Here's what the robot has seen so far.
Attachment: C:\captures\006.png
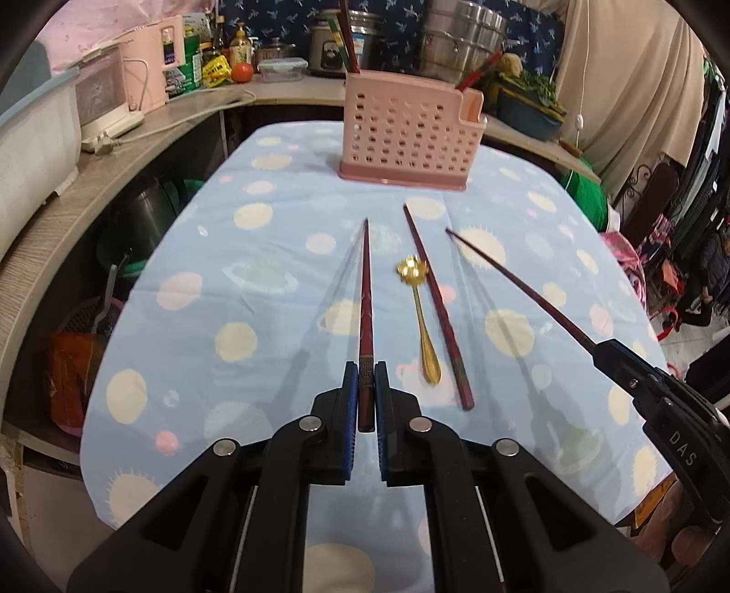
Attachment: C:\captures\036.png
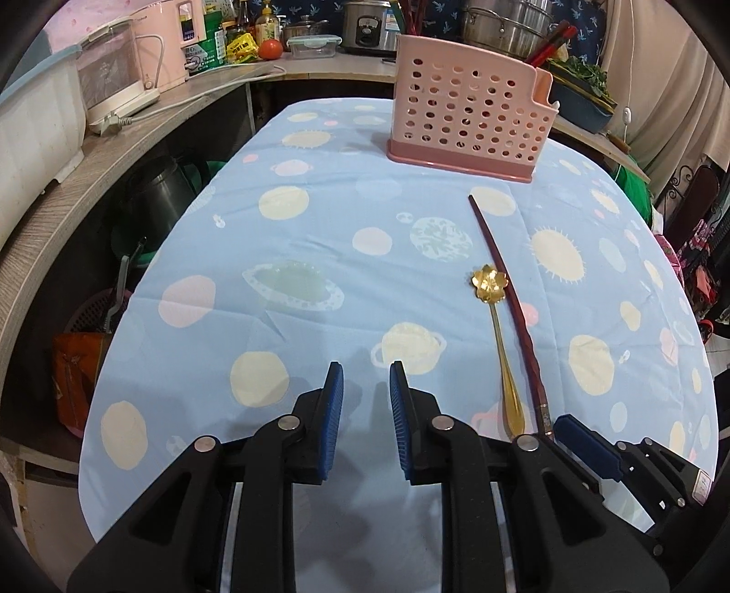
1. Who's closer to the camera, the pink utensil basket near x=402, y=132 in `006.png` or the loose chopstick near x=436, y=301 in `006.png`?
the loose chopstick
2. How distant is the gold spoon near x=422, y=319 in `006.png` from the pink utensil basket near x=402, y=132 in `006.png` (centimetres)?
23.4 centimetres
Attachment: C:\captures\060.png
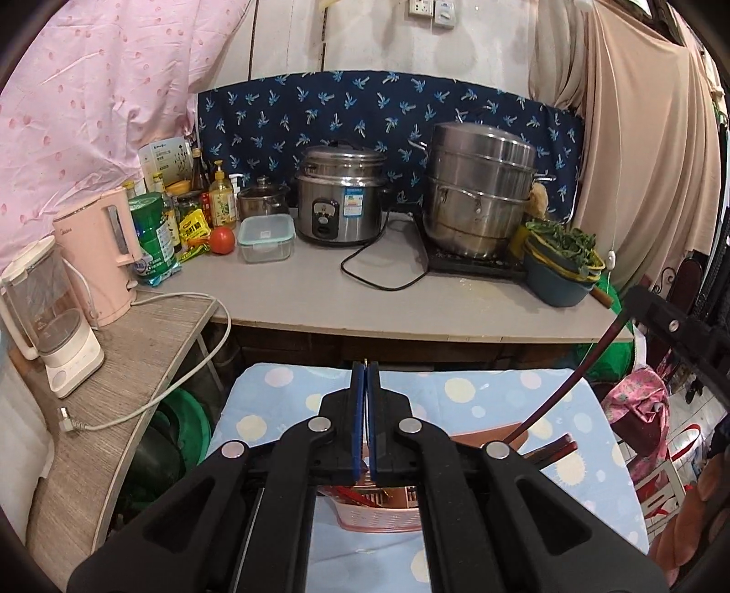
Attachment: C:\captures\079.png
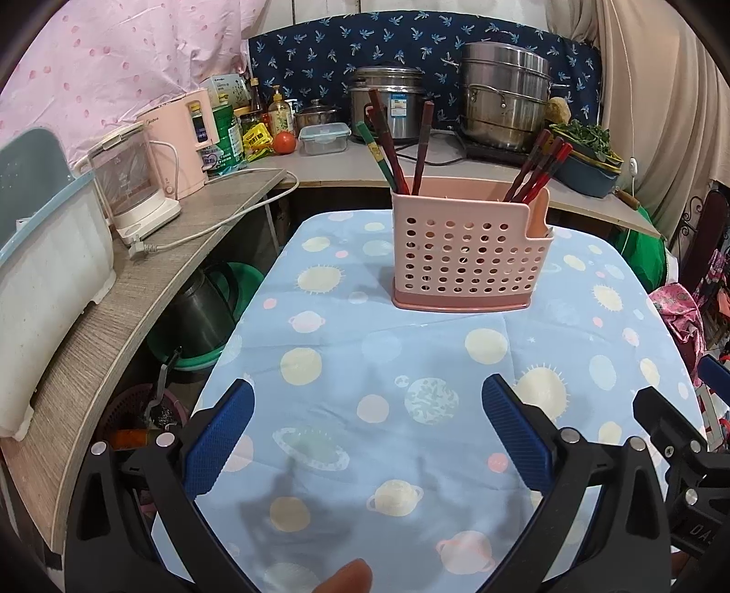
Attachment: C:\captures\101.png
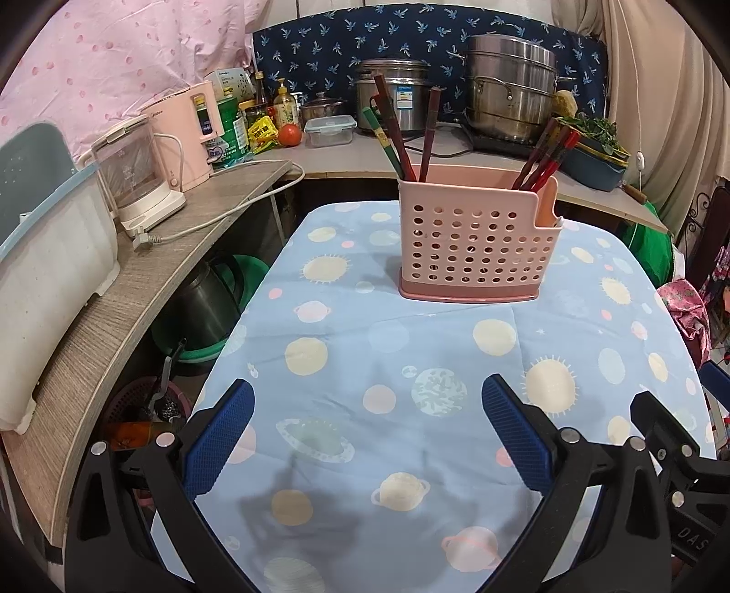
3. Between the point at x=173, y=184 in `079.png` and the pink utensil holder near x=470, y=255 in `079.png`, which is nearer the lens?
the pink utensil holder near x=470, y=255 in `079.png`
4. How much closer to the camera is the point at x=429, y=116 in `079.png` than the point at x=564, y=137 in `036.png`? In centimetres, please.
28.6 centimetres
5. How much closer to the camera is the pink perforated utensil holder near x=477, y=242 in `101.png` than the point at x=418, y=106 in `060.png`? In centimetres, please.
48.1 centimetres
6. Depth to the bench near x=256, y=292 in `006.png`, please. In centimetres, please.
22.5 centimetres
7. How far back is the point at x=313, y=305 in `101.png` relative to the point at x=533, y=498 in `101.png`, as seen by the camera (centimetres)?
18.0 centimetres
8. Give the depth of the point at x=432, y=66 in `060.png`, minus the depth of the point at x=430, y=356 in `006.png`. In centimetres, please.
53.8 centimetres
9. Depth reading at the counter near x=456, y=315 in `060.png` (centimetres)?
55.0 centimetres
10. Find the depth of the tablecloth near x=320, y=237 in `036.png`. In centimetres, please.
20.8 centimetres
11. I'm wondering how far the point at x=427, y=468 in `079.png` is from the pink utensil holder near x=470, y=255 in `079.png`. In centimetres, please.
21.1 centimetres
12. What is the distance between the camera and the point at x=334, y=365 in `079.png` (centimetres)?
28.5 centimetres
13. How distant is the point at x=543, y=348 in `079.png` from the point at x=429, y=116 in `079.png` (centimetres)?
27.1 centimetres
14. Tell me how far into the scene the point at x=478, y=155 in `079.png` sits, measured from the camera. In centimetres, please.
66.8 centimetres
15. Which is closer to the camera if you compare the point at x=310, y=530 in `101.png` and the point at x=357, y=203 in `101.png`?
the point at x=310, y=530 in `101.png`
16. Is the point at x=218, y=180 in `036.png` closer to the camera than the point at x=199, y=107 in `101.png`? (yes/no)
yes
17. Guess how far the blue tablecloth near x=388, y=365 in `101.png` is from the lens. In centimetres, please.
27.0 centimetres
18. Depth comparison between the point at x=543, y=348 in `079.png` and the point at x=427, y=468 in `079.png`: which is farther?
the point at x=543, y=348 in `079.png`
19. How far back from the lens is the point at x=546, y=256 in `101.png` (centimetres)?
27.3 centimetres
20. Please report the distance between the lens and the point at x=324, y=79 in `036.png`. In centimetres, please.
46.7 centimetres
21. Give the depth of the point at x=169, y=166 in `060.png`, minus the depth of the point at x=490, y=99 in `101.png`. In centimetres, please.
13.4 centimetres
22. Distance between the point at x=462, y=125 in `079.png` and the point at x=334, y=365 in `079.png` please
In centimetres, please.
78.9 centimetres
